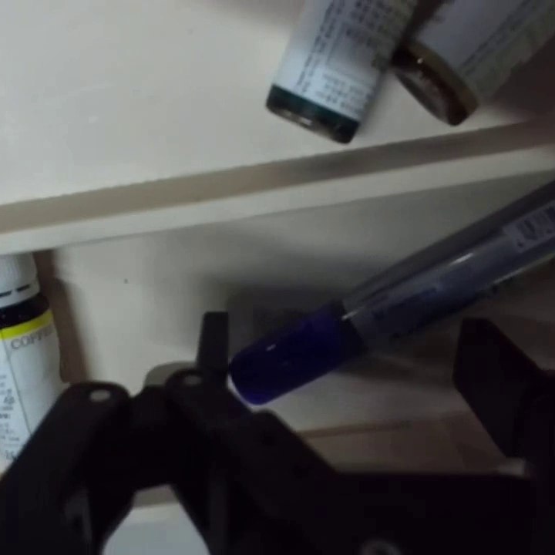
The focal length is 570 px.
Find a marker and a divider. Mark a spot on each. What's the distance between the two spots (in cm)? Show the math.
Marker: pixel (426, 285), depth ≈ 14.7 cm
Divider: pixel (210, 203), depth ≈ 13.7 cm
Gap across the image ≈ 5.9 cm
Depth gap = 14.7 − 13.7 = 1.0 cm
Distance = √(gap across the image² + depth gap²) = √(5.9² + 1.0²) = 6.0 cm
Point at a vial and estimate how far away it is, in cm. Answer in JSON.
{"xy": [12, 362], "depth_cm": 15.5}
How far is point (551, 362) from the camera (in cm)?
17.3
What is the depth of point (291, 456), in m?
0.090
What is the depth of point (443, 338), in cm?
17.1
